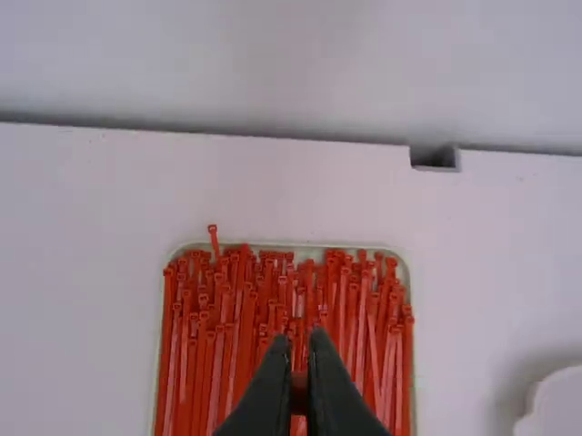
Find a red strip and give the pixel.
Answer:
(297, 424)

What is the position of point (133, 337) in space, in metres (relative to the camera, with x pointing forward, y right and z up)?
(0.357, -0.168, -0.118)

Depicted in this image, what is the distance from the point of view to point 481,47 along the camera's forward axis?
305 millimetres

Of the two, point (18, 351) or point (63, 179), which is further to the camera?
point (63, 179)

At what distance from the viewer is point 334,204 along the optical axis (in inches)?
16.33

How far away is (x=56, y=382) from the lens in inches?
13.40

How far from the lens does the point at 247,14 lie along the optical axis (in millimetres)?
274

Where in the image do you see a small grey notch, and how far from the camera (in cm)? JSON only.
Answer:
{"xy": [434, 159], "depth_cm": 48.3}

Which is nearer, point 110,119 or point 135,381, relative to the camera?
point 135,381

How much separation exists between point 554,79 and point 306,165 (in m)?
0.265

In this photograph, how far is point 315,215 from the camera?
0.409 meters

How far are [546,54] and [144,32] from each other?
349 mm

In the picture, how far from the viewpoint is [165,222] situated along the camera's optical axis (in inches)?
15.25

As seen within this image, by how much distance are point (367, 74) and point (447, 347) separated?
0.304 metres

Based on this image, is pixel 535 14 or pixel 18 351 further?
pixel 18 351

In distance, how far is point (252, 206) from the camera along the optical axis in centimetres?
40.3

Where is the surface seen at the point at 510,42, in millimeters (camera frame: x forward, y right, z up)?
(298, 180, 152)

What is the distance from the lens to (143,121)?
43.1 cm

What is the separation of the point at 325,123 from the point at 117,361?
0.345 m
